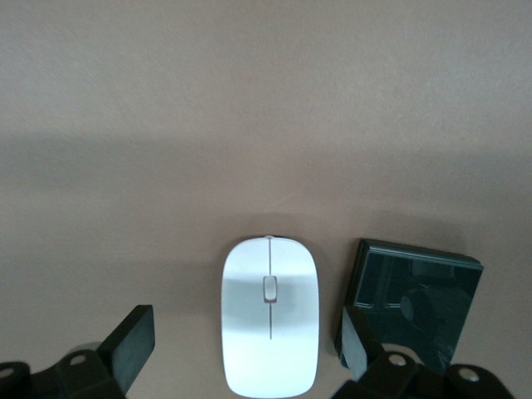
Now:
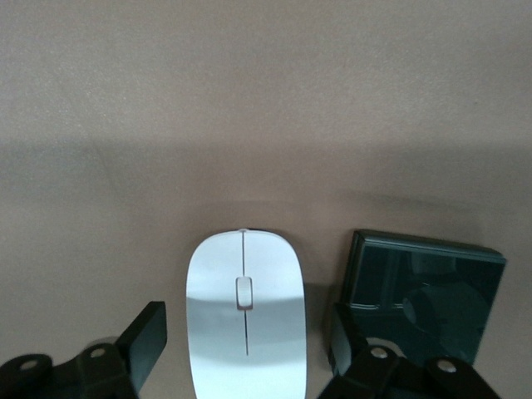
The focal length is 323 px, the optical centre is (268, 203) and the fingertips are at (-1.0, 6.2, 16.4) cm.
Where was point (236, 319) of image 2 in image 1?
[263, 310]
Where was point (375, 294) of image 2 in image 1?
[375, 294]
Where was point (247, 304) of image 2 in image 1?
[272, 298]
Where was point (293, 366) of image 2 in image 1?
[307, 349]
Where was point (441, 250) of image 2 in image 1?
[431, 258]
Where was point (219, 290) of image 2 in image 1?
[250, 286]
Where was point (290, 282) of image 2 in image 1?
[307, 281]
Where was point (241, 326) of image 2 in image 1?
[266, 316]
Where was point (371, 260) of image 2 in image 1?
[373, 265]
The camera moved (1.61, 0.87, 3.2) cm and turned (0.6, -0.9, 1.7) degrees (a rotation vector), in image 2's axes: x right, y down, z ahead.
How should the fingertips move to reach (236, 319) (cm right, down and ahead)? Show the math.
Same point in image 1: (263, 310)
Lens distortion: small
With the camera's turn undone = (263, 310) rotated by (-0.6, 0.9, -1.7) degrees = (271, 314)
Parallax in x = 271 - 236 = 35 px
Pixels from centre = 271 - 268 = 3 px
Depth = (focal length · move right - pixels from centre · move ahead) / parallax = (323 · 1.61 - 3 · 3.2) / 35 = (520.03 - 9.6) / 35 = 510.43 / 35 = 14.6 cm
Right of the camera = (x - centre x) · depth / focal length = (236 - 268) · 14.6 / 323 = -1.4 cm
Down from the camera = (y - centre y) · depth / focal length = (319 - 203) · 14.6 / 323 = 5.2 cm
From the fingertips = (right, down, depth) - fingertips = (-1.4, 5.2, 14.6) - (-1.0, 6.2, 16.4) = (-0.4, -1.0, -1.8) cm
Is that point where the fingertips would close? maybe
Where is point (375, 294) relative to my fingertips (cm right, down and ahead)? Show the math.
Same point in image 1: (375, 294)
Lens distortion: small
With the camera's turn undone = (375, 294) rotated by (-0.6, 0.9, -1.7) degrees = (384, 295)
Parallax in x = 384 - 375 = 9 px, too small to triangulate
Depth by eye ≈ 15.9 cm
Right of the camera = (x - centre x) · depth / focal length = (375 - 268) · 15.9 / 323 = 5.3 cm
Down from the camera = (y - centre y) · depth / focal length = (294 - 203) · 15.9 / 323 = 4.5 cm
From the fingertips = (right, down, depth) - fingertips = (5.3, 4.5, 15.9) - (-1.0, 6.2, 16.4) = (6.3, -1.7, -0.5) cm
Is that point where the fingertips would close? no
